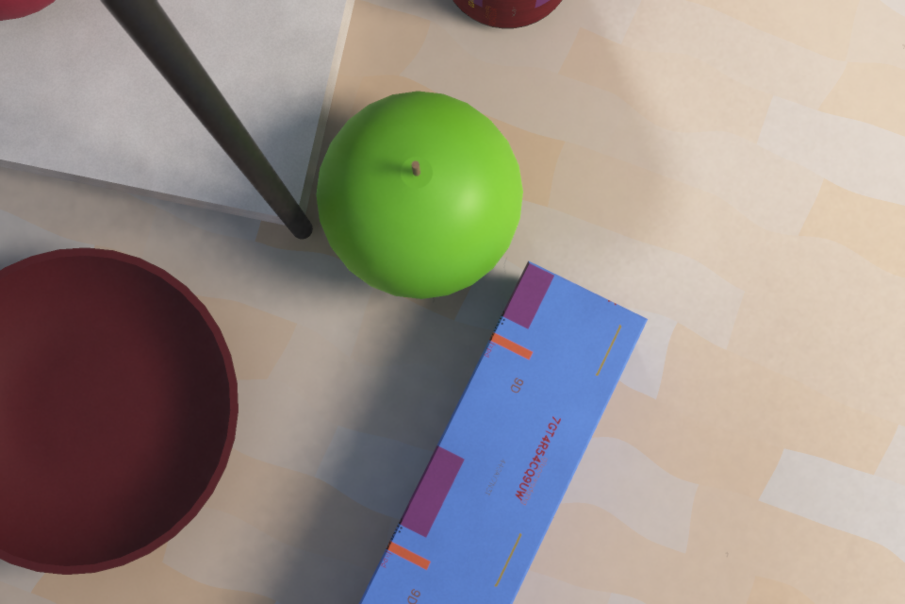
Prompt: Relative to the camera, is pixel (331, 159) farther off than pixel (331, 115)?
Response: No.

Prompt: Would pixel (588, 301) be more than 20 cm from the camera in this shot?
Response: Yes.

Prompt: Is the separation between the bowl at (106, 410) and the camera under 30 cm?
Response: No.

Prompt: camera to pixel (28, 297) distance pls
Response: Somewhere near 38.9 cm.

